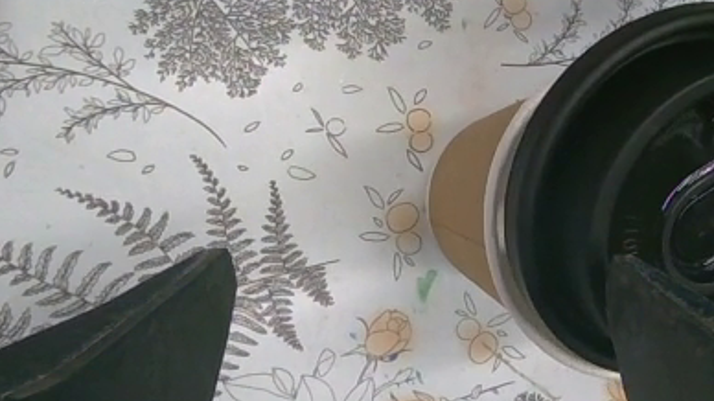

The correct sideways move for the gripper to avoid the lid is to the left.
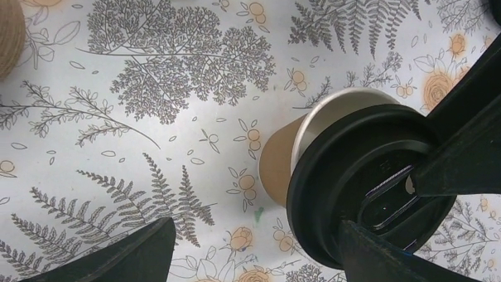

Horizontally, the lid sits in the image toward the right.
